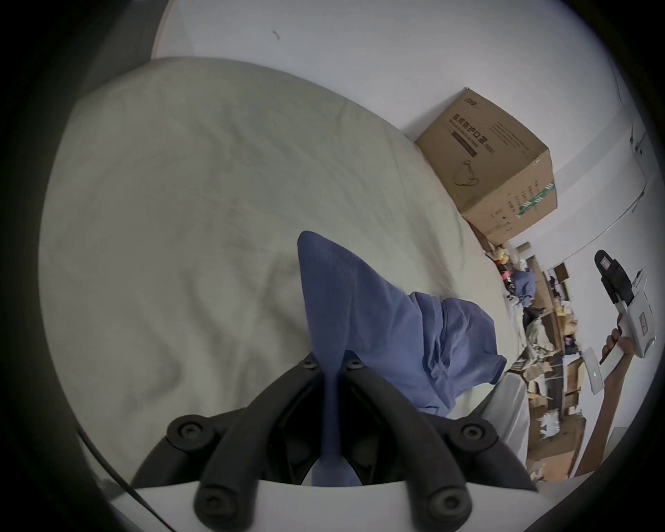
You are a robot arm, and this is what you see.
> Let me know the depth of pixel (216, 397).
11.2 cm.
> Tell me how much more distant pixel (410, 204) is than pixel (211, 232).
25.1 cm.
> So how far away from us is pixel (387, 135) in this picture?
65.4 cm.
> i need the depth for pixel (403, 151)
64.2 cm.
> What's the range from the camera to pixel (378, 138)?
55.8 cm.
